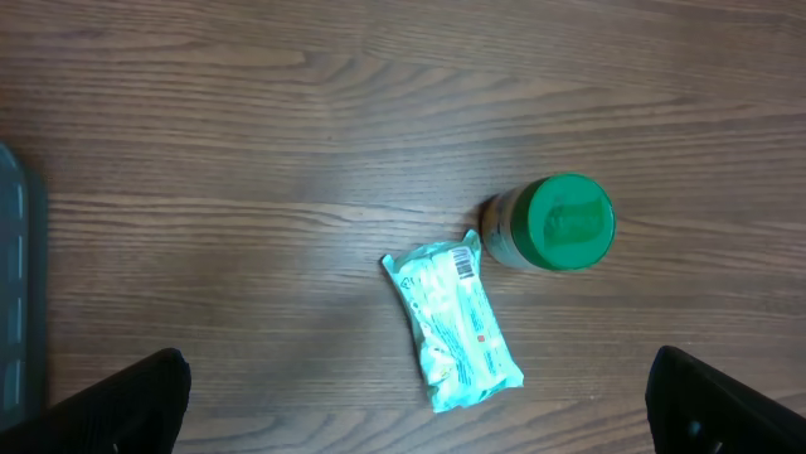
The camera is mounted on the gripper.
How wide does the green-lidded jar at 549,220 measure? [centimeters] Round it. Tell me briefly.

In reality, the green-lidded jar at 549,220 is 6 cm wide.

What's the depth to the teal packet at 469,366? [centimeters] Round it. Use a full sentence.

The camera is separated from the teal packet at 469,366 by 31 cm.

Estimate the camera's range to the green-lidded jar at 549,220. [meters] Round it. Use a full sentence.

Looking through the camera, the green-lidded jar at 549,220 is about 0.27 m away.

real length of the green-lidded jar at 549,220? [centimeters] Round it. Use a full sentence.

The estimate for the length of the green-lidded jar at 549,220 is 10 cm.

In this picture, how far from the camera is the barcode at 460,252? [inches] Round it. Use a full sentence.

The distance between the lens and the barcode at 460,252 is 13 in.

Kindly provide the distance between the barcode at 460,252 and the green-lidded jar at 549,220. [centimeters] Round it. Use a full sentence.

The vector from the barcode at 460,252 to the green-lidded jar at 549,220 has a length of 8 cm.

